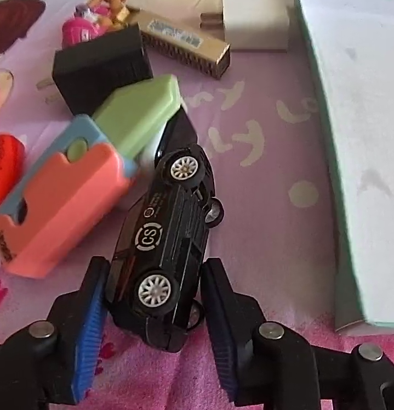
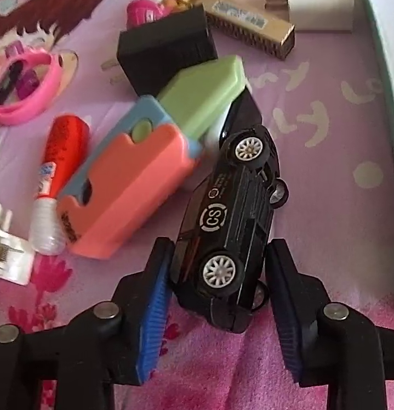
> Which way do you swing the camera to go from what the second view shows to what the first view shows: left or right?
Right.
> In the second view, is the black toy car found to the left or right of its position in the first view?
Right.
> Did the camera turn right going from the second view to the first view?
Yes.
